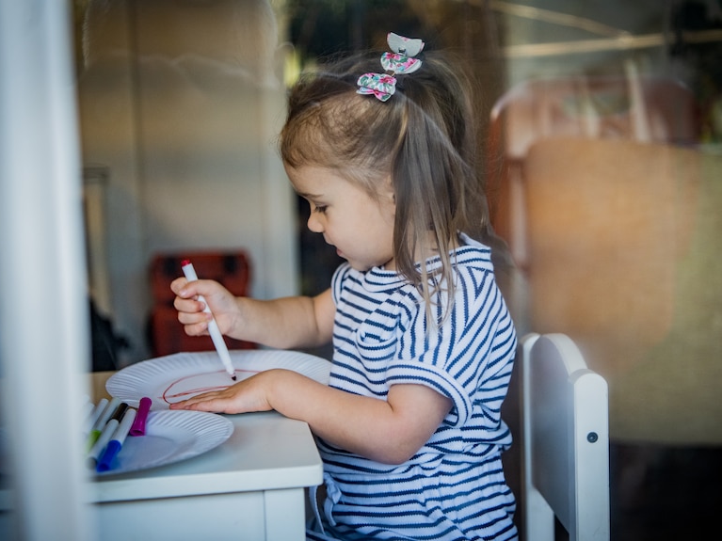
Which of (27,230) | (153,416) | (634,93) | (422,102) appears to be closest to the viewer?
(27,230)

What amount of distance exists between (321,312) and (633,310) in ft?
1.49

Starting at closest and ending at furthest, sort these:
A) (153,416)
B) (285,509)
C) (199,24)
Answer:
(285,509)
(153,416)
(199,24)

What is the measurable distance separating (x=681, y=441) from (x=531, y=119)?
39.0 inches

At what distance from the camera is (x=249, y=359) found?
90cm

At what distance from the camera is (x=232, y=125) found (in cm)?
188

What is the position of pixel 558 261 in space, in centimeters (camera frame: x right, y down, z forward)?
(31, -1, 128)

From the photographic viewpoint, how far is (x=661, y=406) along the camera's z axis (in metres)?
1.17

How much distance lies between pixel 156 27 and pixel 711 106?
1.15 metres

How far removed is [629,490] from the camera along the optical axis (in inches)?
46.8

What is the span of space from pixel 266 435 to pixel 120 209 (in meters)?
1.06

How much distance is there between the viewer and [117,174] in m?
1.43

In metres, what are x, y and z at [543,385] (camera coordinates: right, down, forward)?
(0.18, 0.11, 0.80)

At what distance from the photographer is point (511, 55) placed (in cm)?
222

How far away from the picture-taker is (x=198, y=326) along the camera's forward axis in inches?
35.5

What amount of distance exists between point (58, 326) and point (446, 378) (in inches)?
16.7

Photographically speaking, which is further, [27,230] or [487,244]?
[487,244]

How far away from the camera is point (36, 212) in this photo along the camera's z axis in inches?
14.6

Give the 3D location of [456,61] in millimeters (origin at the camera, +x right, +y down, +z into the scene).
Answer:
(111, -244, 943)

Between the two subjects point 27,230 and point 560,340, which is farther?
point 560,340

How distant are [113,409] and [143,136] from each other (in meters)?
1.00

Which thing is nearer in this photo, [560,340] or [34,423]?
[34,423]

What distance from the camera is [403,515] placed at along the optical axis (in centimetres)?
80
